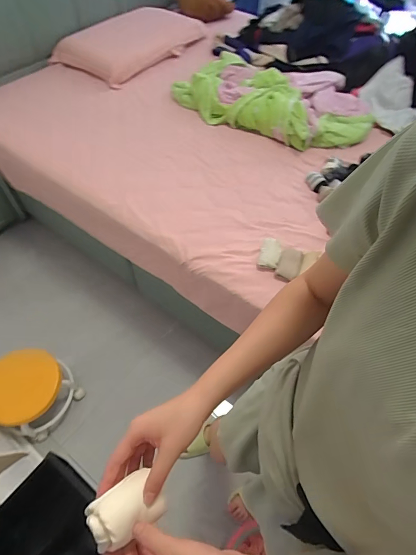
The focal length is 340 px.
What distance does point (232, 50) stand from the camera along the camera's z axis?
1723 millimetres

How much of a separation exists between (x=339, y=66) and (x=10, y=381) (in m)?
1.928

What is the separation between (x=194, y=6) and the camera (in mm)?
2046

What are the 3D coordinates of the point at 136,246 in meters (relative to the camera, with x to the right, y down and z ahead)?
(-0.258, -0.113, 1.218)

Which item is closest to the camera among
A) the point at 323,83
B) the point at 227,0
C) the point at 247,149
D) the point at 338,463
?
the point at 338,463

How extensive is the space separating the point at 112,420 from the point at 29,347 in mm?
436

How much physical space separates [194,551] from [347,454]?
0.530 ft

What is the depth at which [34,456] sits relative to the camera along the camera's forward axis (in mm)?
1162

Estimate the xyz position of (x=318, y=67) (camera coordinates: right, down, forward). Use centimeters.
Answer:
(52.9, -100.7, 161.1)

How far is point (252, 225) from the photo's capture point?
1116 millimetres

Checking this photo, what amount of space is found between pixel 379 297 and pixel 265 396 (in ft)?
1.156

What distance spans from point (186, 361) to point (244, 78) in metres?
1.324

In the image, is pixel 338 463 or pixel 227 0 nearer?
pixel 338 463

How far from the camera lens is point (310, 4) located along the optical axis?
1.742 metres

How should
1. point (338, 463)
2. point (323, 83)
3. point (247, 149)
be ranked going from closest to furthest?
point (338, 463) < point (247, 149) < point (323, 83)

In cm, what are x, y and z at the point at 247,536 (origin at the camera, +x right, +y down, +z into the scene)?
(12.5, 82.6, 107.3)

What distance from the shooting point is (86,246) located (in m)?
1.563

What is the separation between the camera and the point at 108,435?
1.350m

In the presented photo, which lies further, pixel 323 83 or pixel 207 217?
pixel 323 83

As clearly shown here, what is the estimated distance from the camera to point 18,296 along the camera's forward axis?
65.77 inches

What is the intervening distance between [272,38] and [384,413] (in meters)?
1.984

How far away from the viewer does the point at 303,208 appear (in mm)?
1171

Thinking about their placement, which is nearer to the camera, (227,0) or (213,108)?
(213,108)
